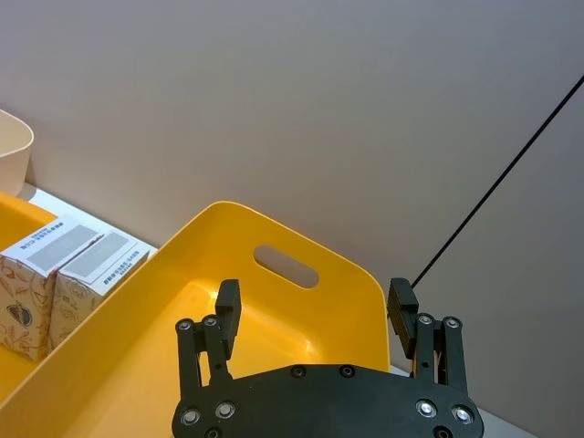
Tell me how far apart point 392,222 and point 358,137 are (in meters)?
0.099

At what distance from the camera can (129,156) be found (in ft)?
1.331

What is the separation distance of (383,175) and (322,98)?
0.320 ft

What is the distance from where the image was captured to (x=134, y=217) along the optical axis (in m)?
0.442

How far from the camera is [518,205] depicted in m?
0.348

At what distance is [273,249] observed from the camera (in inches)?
15.99

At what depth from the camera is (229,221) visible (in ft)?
1.274

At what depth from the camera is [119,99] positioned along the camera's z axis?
378 mm

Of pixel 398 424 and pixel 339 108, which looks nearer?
pixel 398 424

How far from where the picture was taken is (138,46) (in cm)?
34.9

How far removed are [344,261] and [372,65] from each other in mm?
197

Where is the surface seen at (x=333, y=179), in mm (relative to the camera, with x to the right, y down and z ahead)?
(41, -41, 373)

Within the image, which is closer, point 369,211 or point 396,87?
point 396,87

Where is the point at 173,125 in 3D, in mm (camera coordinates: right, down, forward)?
(-127, -99, 379)

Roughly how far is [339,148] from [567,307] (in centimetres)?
30.1

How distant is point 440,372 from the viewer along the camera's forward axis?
13.3 cm

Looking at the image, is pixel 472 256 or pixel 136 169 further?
pixel 136 169
